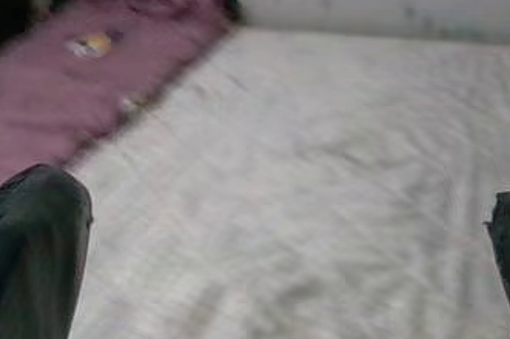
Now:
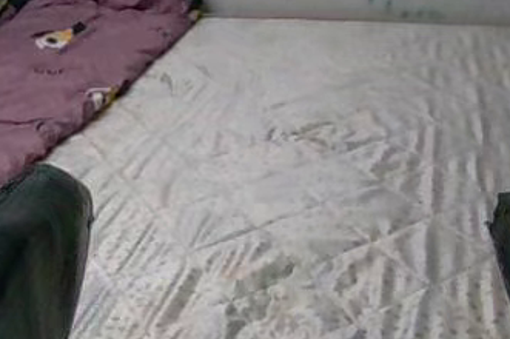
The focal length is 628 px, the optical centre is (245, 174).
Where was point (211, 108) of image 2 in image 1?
[243, 121]
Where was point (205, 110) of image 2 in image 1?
[237, 122]
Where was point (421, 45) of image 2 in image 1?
[460, 65]
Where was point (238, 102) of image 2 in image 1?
[270, 116]
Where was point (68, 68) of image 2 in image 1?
[101, 74]
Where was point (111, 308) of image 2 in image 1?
[134, 323]
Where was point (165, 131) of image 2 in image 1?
[195, 142]
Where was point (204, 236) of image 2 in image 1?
[231, 253]
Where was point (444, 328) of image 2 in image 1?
out of view
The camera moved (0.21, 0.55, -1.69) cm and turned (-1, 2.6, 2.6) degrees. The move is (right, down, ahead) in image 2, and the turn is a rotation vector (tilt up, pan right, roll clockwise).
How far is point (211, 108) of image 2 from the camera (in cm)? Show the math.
Same point in image 1: (243, 121)
Lens distortion: small
Without the rotation = (243, 121) rotated by (1, -2.6, -2.6) degrees = (212, 111)
Disparity in y = 111 - 108 = 3 px, too small to triangulate
Depth ≈ 102.8 cm
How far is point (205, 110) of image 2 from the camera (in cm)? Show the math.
Same point in image 1: (237, 122)
Lens distortion: small
Without the rotation = (237, 122) rotated by (1, -2.6, -2.6) degrees = (206, 112)
Disparity in y = 112 - 110 = 2 px, too small to triangulate
Depth ≈ 102.4 cm
